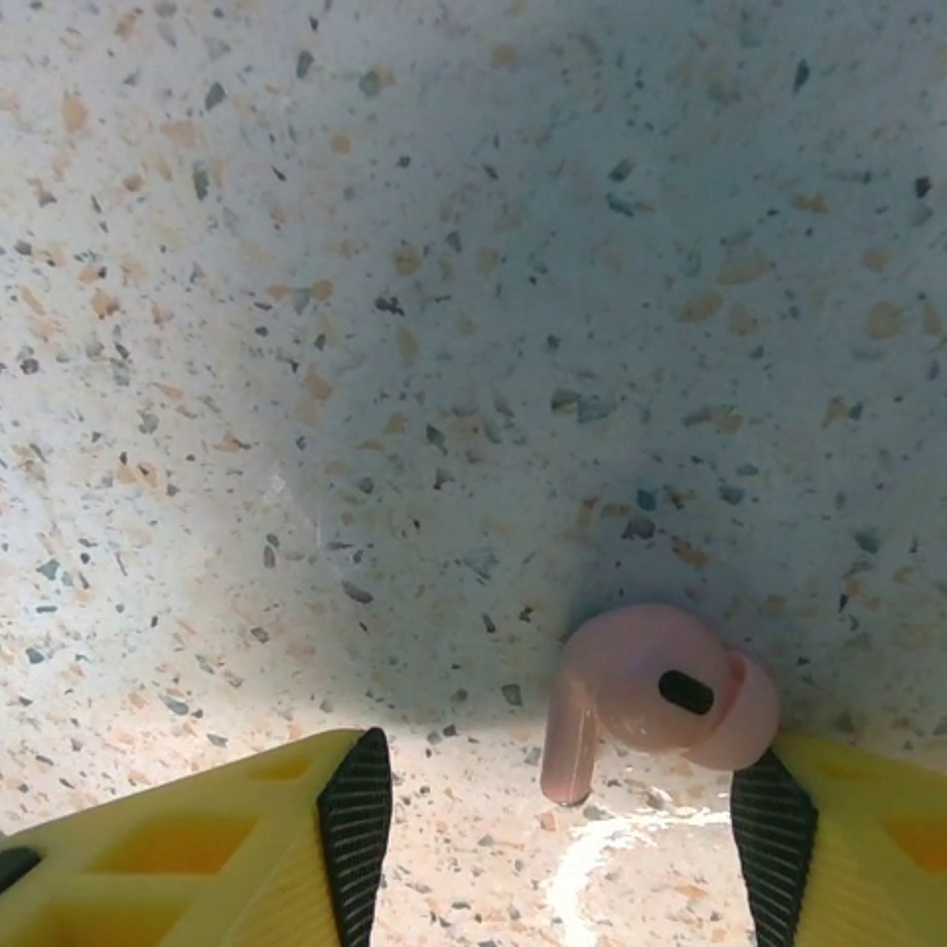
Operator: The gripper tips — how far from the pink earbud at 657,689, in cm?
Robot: It's 2.2 centimetres.
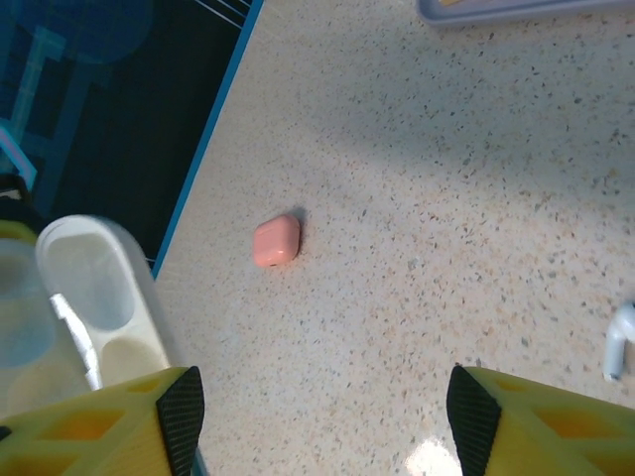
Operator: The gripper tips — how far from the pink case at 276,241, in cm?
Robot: It's 25.6 centimetres.
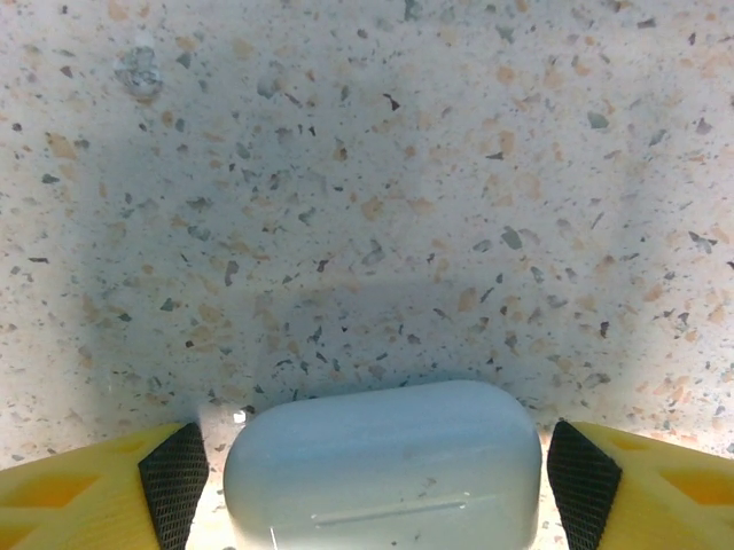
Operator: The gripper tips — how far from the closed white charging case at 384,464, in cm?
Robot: It's 1.5 centimetres.
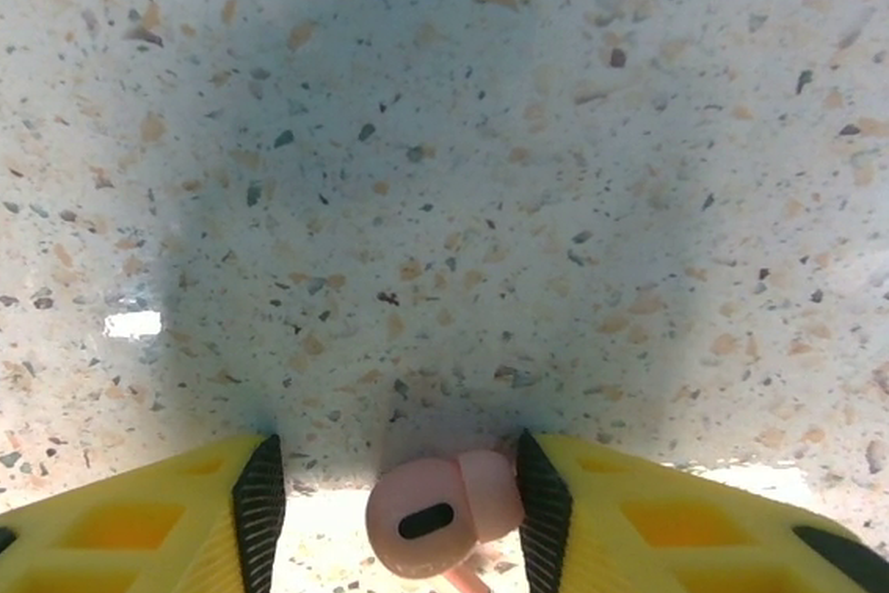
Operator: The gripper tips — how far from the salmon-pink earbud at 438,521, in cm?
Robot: It's 1.1 centimetres.
